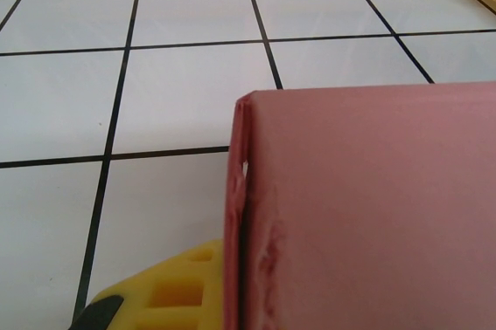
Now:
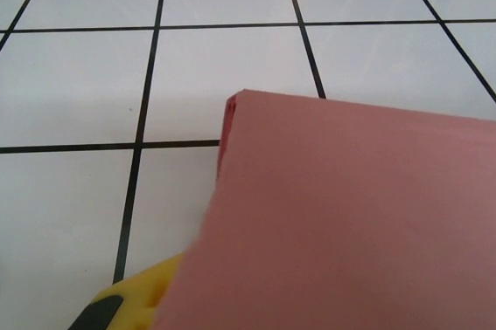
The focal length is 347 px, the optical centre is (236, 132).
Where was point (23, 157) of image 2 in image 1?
out of view
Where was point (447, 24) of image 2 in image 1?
[402, 37]
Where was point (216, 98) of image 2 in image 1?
[183, 110]
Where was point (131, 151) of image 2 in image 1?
[100, 163]
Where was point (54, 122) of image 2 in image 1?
[24, 139]
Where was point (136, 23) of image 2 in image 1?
[109, 44]
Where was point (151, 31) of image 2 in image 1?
[122, 51]
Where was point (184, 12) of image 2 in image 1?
[154, 33]
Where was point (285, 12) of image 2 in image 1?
[250, 31]
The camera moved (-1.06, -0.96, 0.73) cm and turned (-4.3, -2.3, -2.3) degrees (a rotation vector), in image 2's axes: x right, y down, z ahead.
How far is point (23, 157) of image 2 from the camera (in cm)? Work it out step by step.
In image 1: out of view, so can't triangulate
Depth by eye ≈ 16.9 cm
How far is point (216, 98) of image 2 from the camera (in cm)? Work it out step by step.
In image 1: (183, 110)
Lens distortion: small
With the camera's turn undone = (183, 110) rotated by (4.3, 2.3, 2.3) degrees = (198, 82)
Shift in x = 198 - 216 = -18 px
Pixels from centre = 198 - 236 = -38 px
Depth = (focal length · move right - pixels from centre · move ahead) / shift = (347 · (-1.06) - (-38) · 0.73) / (-18) = (-367.82 - (-27.74)) / (-18) = -340.08 / (-18) = 18.9 cm
